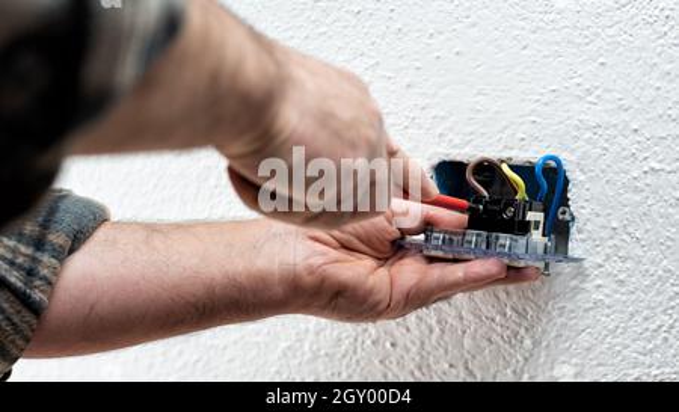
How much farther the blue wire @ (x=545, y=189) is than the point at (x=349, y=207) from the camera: 14.7 cm.
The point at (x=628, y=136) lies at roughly 91.5 cm from the camera.
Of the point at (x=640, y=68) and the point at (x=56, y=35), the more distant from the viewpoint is the point at (x=640, y=68).
